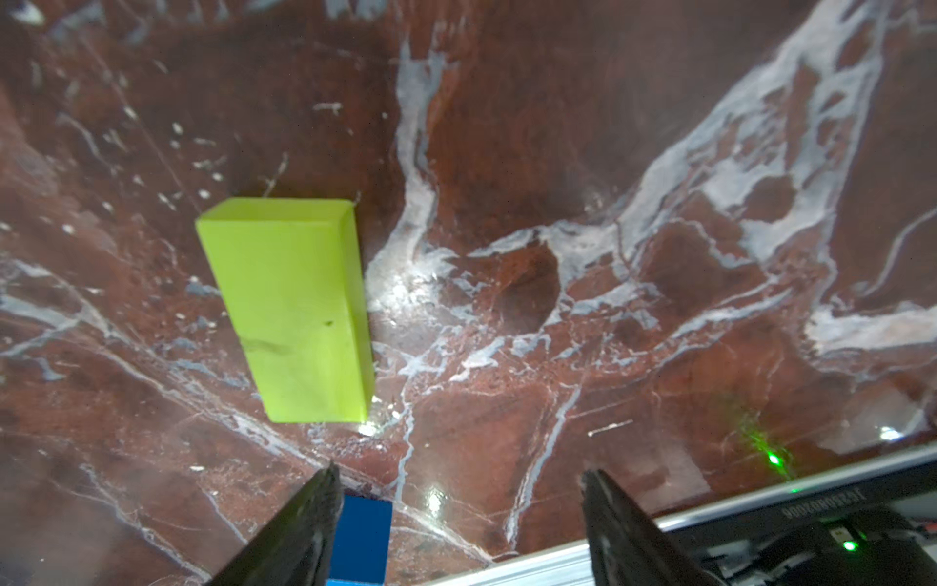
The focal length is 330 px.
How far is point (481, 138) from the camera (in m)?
0.08
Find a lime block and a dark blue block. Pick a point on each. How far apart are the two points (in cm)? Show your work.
Lime block: pixel (289, 308), depth ≈ 8.0 cm
Dark blue block: pixel (362, 533), depth ≈ 13.9 cm
Gap in the image plane ≈ 9.1 cm
Depth gap = 13.9 − 8.0 = 5.9 cm
Distance = √(gap in the image plane² + depth gap²) = √(9.1² + 5.9²) = 10.8 cm
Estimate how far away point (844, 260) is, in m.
0.10
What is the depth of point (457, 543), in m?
0.18
